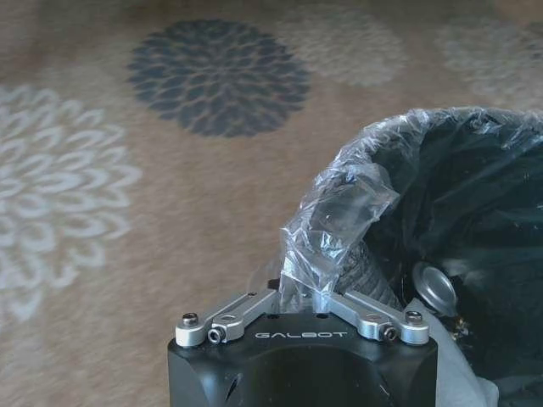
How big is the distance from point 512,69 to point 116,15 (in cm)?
101.8

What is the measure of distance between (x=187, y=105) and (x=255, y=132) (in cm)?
14.2

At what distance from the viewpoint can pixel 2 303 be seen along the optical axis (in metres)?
0.416

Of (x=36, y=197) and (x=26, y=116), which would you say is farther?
(x=26, y=116)

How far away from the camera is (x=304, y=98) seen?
70.6cm

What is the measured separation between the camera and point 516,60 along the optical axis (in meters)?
0.934

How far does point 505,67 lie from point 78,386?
1169mm

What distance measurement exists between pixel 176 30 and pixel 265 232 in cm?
53.5

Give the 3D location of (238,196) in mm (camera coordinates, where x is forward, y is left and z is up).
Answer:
(557, 57, 20)

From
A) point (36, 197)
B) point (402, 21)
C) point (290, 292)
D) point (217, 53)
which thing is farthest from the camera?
point (402, 21)

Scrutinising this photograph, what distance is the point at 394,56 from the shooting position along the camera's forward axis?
0.842 metres

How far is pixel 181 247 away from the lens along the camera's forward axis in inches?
19.50

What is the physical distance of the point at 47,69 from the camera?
0.626m

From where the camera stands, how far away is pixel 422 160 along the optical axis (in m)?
0.200

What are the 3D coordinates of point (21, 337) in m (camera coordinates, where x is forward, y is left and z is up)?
(0.402, 0.305, -0.156)

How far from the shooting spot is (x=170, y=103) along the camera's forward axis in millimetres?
635

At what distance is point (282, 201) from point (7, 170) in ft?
1.416

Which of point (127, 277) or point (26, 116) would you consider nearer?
point (127, 277)

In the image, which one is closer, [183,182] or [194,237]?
[194,237]

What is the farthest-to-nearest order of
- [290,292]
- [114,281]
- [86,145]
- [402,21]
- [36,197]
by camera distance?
[402,21] → [86,145] → [36,197] → [114,281] → [290,292]

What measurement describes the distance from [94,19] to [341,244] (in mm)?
824

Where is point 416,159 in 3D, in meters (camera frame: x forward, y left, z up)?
(0.193, -0.083, 0.028)

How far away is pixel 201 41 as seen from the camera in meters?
0.745
